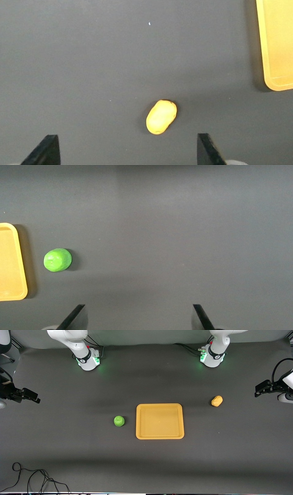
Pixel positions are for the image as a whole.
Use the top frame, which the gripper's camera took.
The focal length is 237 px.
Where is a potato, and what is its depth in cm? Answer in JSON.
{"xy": [160, 116], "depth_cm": 57.8}
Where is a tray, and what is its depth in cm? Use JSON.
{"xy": [263, 33], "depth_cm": 55.0}
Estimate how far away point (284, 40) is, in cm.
57.7
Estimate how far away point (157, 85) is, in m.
0.605
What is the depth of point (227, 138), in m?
0.629
